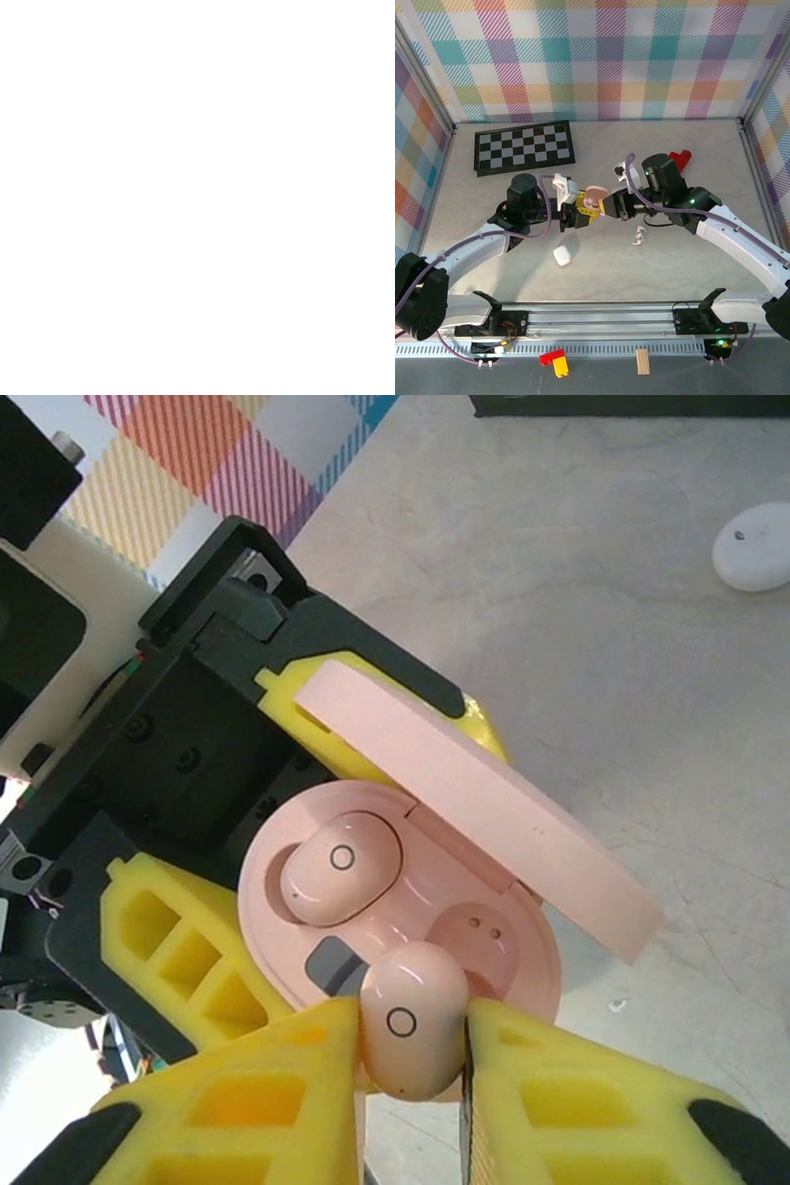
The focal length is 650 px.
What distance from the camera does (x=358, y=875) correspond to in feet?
0.342

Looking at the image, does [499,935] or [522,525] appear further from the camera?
[522,525]

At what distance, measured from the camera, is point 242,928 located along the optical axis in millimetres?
112

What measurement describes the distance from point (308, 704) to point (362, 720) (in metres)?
0.010

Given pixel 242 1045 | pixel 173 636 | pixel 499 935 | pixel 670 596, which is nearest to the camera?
pixel 242 1045

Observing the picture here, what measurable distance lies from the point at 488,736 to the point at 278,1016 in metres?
0.061

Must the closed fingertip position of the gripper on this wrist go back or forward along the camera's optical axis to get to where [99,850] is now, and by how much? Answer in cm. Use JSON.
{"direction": "forward", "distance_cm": 3.1}

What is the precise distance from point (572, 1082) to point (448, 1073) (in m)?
0.021

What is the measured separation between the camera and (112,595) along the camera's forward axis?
0.133m

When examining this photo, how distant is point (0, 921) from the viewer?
0.374 metres

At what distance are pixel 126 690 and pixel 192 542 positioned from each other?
22.78 inches

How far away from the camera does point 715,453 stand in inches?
15.33

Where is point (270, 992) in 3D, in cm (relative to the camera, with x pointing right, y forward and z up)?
(-2.1, 11.0, -3.5)

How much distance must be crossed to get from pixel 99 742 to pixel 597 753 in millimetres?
292

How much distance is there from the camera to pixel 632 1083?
66 mm

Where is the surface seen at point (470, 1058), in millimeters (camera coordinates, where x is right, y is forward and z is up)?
(9, 77, -32)

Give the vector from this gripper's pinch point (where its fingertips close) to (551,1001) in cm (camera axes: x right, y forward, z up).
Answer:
(2.2, 0.8, 0.2)

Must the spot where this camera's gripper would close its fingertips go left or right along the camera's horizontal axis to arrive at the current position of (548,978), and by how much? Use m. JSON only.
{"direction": "right", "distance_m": 0.021}

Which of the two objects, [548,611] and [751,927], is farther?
[548,611]

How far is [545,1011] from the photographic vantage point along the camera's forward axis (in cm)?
10.0

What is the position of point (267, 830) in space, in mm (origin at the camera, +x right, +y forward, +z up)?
(-22, 114, -7)

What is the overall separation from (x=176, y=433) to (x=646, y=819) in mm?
537

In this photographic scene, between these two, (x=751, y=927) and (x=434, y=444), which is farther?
(x=434, y=444)

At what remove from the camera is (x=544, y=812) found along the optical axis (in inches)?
2.79

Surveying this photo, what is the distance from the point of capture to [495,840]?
72 mm

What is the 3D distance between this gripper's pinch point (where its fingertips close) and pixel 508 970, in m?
0.019

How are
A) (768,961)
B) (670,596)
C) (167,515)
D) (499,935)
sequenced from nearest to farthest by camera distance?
1. (499,935)
2. (768,961)
3. (670,596)
4. (167,515)
